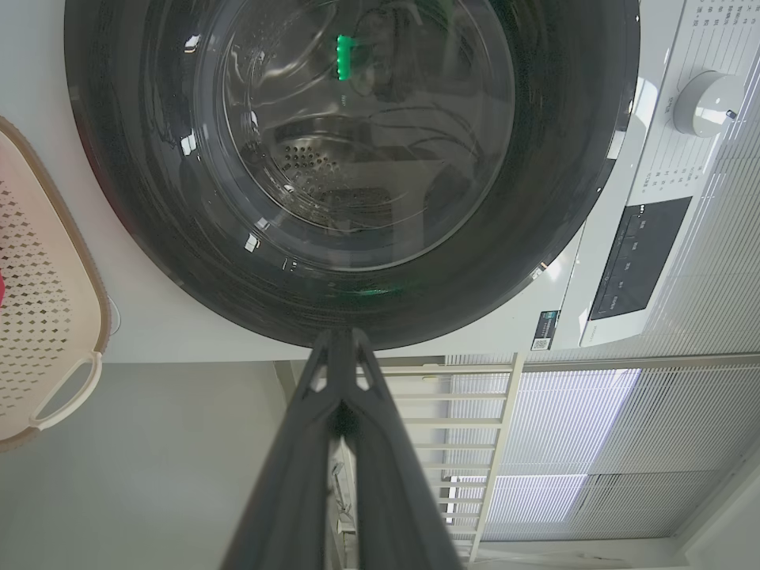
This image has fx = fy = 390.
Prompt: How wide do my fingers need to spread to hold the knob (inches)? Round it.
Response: approximately 2 in

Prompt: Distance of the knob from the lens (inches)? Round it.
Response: approximately 13 in

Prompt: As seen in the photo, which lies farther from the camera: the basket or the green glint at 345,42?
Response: the basket

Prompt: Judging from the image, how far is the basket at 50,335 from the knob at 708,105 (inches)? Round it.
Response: approximately 28 in

